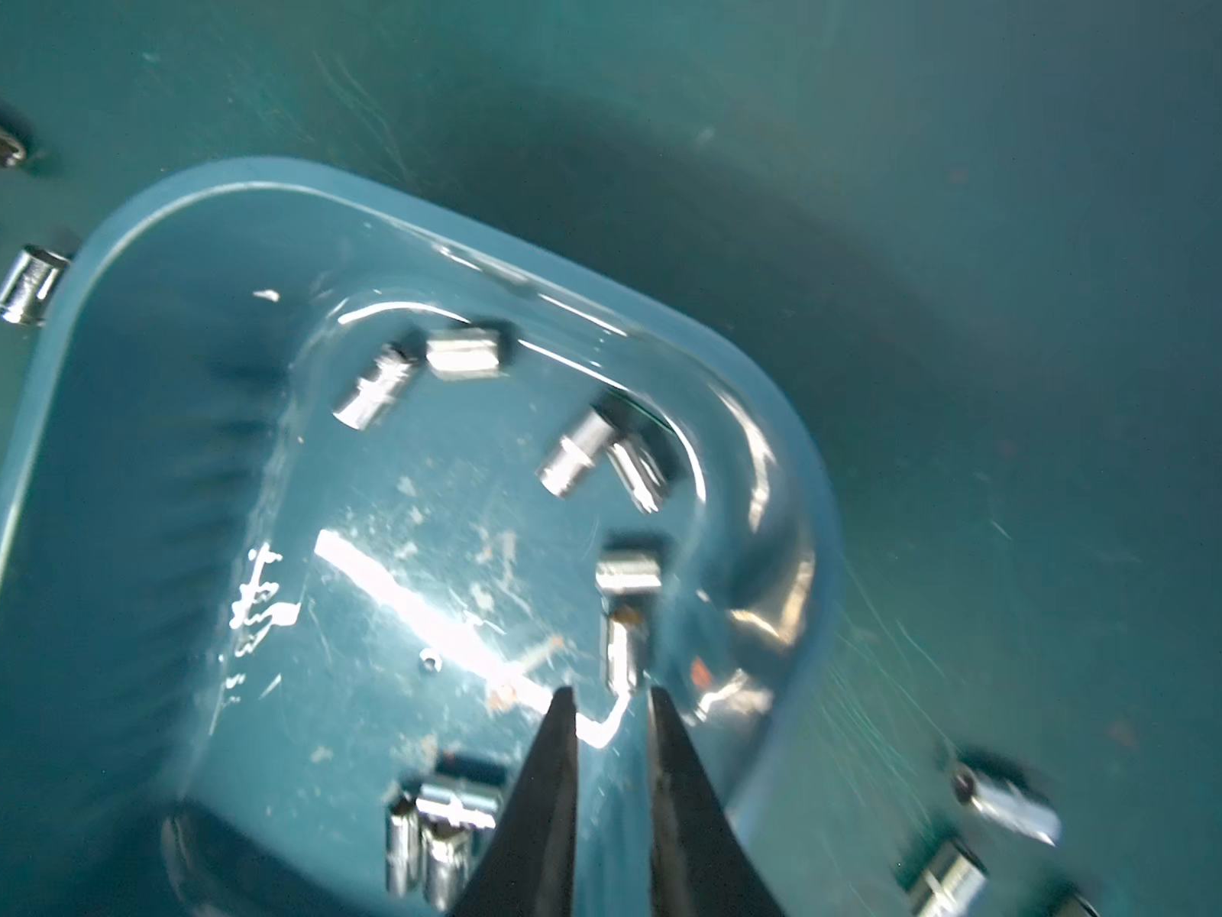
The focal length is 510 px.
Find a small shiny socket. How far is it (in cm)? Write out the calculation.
Location: (24, 297)
Edge pixels: (13, 323), (45, 250)
Size in pixels = sqrt((45 - 13)^2 + (323 - 250)^2) = 80 px
Actual size: about 2.4 cm
Distance = focal length * actual size / size in pixels = 510 * 2.4 / 80 = 15.3 cm
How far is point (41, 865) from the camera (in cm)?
14.3
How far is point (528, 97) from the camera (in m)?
0.156
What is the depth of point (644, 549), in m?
0.161
